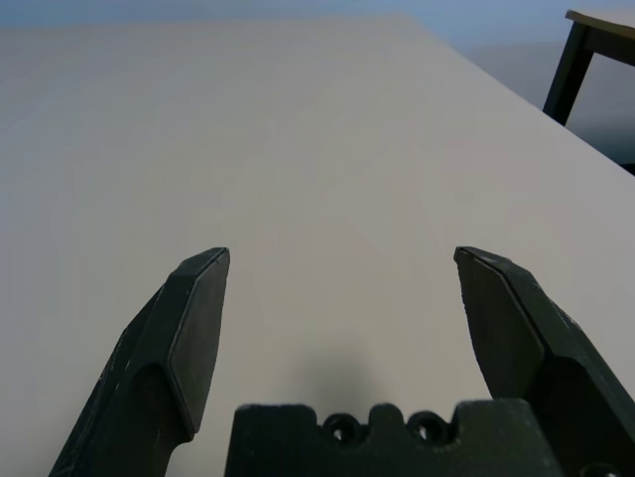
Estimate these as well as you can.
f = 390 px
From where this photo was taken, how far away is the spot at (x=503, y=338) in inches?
Roughly 3.7in.
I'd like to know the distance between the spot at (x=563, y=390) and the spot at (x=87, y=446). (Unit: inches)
Roughly 3.4in.
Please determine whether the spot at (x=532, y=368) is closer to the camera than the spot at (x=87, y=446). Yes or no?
No.
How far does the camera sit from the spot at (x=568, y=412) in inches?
Roughly 3.0in.
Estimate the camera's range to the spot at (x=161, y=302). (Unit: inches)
Roughly 3.5in.
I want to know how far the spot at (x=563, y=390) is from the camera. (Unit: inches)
Roughly 3.0in.
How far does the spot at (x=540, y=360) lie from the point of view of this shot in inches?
Roughly 3.1in.
